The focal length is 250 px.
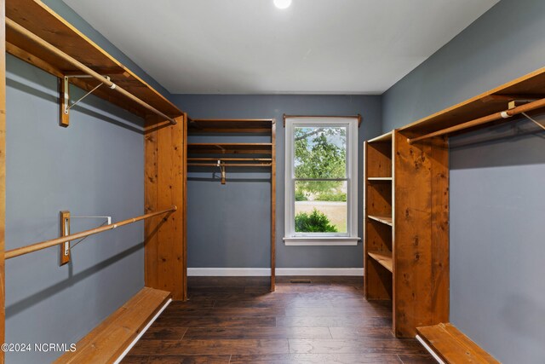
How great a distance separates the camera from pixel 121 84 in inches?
71.2

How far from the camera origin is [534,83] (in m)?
1.08

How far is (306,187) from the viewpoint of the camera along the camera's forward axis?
334 centimetres

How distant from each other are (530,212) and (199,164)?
2851 mm

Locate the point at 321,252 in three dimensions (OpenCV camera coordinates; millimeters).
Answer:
(650, 939, 3311)

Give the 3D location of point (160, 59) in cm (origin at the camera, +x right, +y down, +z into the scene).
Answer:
(-106, -116, 236)

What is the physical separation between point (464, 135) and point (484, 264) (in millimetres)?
924

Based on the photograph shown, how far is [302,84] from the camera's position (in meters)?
2.96

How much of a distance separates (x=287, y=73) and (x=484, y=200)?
205 centimetres

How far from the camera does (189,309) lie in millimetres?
2461

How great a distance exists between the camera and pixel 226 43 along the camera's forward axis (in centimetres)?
208

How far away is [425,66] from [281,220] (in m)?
2.29

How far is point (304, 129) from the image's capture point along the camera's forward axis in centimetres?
334

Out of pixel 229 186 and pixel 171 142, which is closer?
pixel 171 142

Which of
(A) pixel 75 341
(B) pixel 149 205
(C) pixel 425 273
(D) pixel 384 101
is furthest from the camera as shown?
(D) pixel 384 101

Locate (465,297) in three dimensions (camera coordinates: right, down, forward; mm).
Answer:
(1437, 863, 1857)

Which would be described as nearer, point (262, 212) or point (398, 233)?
point (398, 233)

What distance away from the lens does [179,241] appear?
8.63 ft

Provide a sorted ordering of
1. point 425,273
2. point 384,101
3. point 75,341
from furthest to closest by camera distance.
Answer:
point 384,101, point 425,273, point 75,341

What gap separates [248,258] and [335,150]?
1.85 metres

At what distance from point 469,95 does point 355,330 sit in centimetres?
205

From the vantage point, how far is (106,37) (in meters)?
2.00
